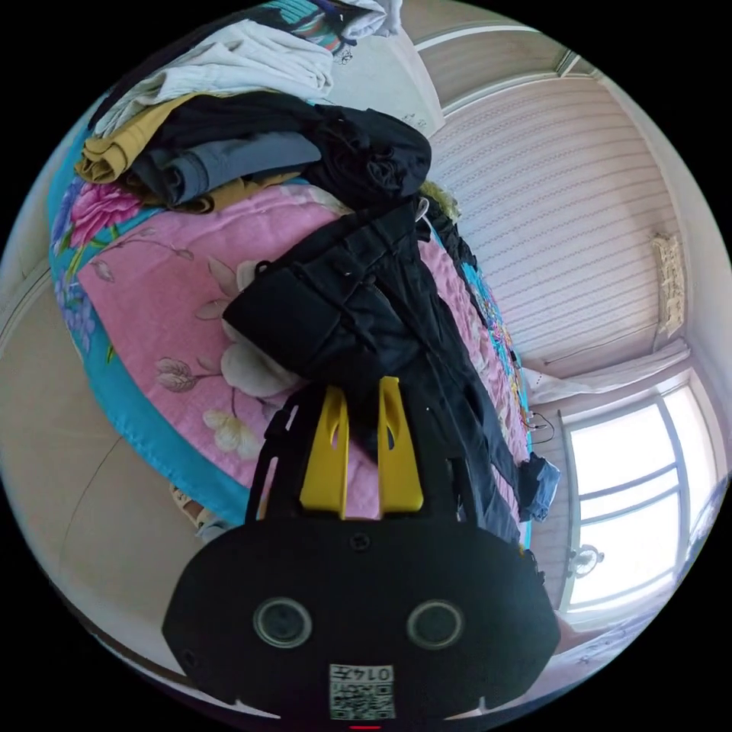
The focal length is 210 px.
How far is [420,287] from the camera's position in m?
0.379

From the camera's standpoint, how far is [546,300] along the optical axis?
68.93 inches

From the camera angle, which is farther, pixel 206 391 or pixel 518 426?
pixel 518 426

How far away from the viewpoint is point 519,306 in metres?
1.946

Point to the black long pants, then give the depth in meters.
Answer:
(366, 306), 0.246 meters

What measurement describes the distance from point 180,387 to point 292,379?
0.315 feet

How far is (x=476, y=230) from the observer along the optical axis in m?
1.647

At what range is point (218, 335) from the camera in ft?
0.474

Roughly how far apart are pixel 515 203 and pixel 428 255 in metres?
1.840

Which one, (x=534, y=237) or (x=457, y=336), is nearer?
(x=457, y=336)

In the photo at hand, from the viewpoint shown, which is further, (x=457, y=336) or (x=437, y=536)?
(x=457, y=336)

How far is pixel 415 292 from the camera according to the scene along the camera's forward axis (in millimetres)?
346

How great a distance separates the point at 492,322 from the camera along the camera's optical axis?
1.217 meters

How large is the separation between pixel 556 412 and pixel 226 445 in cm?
314.4

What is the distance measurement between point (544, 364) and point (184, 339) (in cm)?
313.9

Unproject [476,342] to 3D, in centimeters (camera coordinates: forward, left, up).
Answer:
(68.3, -36.5, 10.3)

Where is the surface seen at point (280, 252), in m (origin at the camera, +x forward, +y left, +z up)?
(0.192, 0.094, 0.125)

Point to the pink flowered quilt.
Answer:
[161,306]

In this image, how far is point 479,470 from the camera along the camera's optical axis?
0.376 meters
